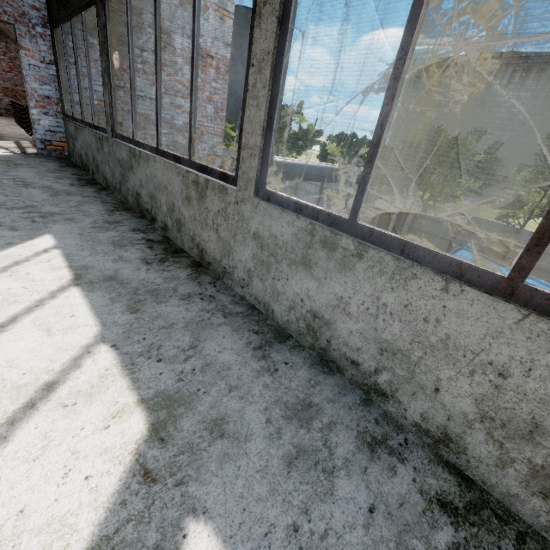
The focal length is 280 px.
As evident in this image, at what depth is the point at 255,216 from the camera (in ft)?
6.42

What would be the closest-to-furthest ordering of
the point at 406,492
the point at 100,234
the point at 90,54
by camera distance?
the point at 406,492 < the point at 100,234 < the point at 90,54

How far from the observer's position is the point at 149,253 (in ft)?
8.73

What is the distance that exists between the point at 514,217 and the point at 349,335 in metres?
25.3

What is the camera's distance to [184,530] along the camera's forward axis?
91 centimetres

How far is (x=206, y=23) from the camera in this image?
22.9ft

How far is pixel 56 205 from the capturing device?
3.39m

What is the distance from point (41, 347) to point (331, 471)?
5.14ft

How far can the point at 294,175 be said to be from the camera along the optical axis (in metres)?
8.33

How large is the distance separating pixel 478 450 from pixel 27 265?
10.00 ft

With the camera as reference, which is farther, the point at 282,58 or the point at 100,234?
the point at 100,234

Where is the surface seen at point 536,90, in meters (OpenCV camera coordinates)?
(55.13, -38.84, 57.94)

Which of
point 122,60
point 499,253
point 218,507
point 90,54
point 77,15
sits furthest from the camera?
point 499,253

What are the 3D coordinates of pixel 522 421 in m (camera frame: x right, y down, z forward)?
(0.95, 0.56, 1.06)

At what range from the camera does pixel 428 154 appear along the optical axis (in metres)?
19.4

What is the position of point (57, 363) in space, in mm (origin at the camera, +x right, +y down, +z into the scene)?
(-1102, 445, 1391)

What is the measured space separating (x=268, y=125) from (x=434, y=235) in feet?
68.0

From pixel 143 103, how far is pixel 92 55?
1217 mm

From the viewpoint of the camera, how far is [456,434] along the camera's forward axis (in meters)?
1.24

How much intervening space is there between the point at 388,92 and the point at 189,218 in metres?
2.00

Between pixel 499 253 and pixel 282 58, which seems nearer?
pixel 282 58

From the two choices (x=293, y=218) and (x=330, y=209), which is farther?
(x=330, y=209)

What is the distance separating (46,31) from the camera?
5.27 metres
